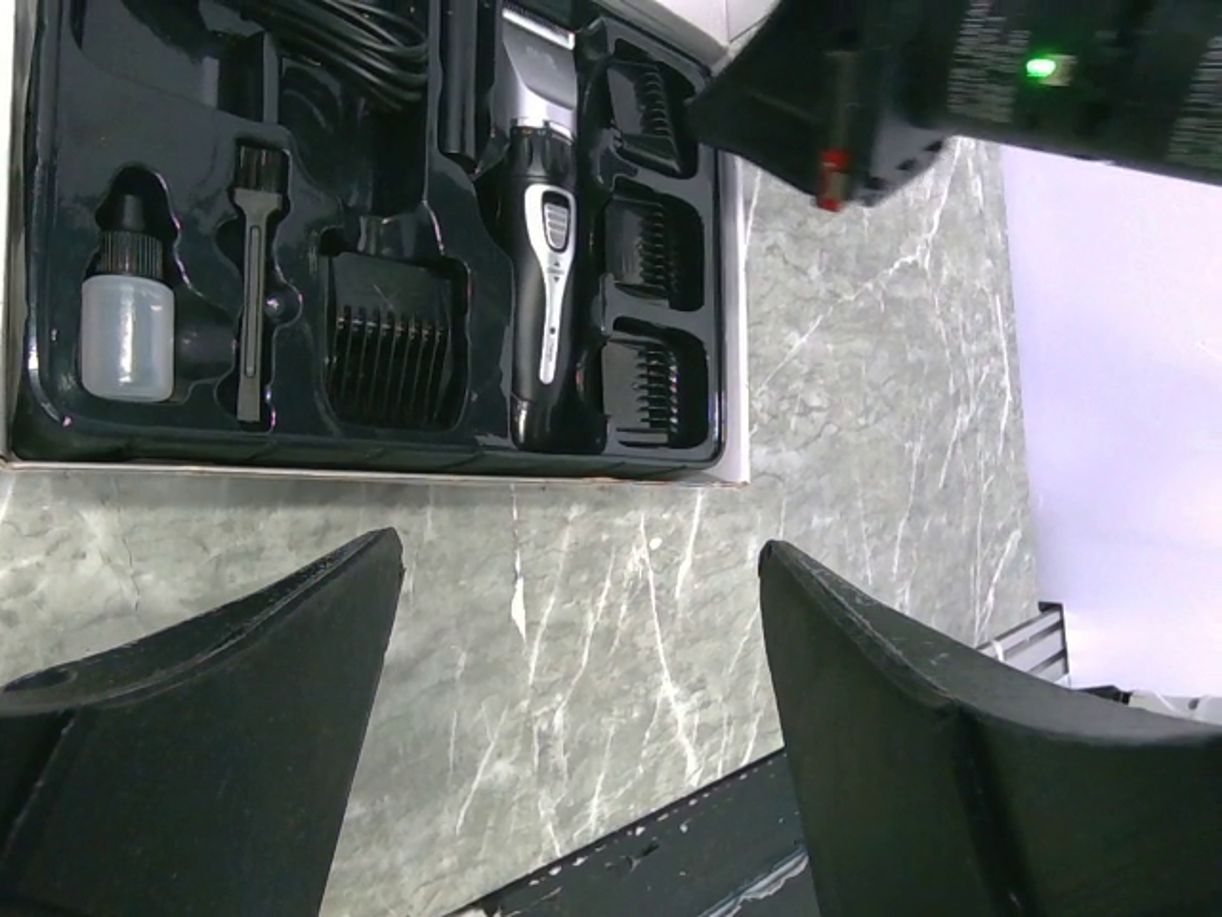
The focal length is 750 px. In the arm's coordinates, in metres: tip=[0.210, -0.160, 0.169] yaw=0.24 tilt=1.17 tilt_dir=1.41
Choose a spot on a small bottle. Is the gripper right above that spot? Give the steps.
Small bottle: at (125, 297)
Going straight down, the gripper lands at: (293, 552)
Offset right in the picture ≈ -0.067 m
Offset up in the picture ≈ 0.064 m
Picture right, in the arm's axes = (cos(yaw), sin(yaw)) = (cos(0.24), sin(0.24)) = (0.971, 0.238)
Picture up, in the arm's axes = (-sin(yaw), cos(yaw)) = (-0.238, 0.971)
Move = offset right × picture right + offset up × picture up = -0.067 × (0.971, 0.238) + 0.064 × (-0.238, 0.971) = (-0.080, 0.046) m
New position = tip + move = (0.210, -0.160) + (-0.080, 0.046) = (0.130, -0.114) m
Distance to move = √((-0.080)² + 0.046²) = 0.092 m
Lined up (within 0.02 m)? 0.092 ≥ 0.02, so no
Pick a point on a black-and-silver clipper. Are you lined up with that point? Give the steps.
Black-and-silver clipper: at (541, 81)
Going straight down, the gripper lands at: (293, 552)
Offset right in the picture ≈ 0.065 m
Offset up in the picture ≈ 0.187 m
Picture right, in the arm's axes = (cos(yaw), sin(yaw)) = (cos(0.24), sin(0.24)) = (0.971, 0.238)
Picture up, in the arm's axes = (-sin(yaw), cos(yaw)) = (-0.238, 0.971)
Move = offset right × picture right + offset up × picture up = 0.065 × (0.971, 0.238) + 0.187 × (-0.238, 0.971) = (0.019, 0.197) m
New position = tip + move = (0.210, -0.160) + (0.019, 0.197) = (0.229, 0.037) m
Distance to move = √(0.019² + 0.197²) = 0.198 m
Lined up (within 0.02 m)? 0.198 ≥ 0.02, so no
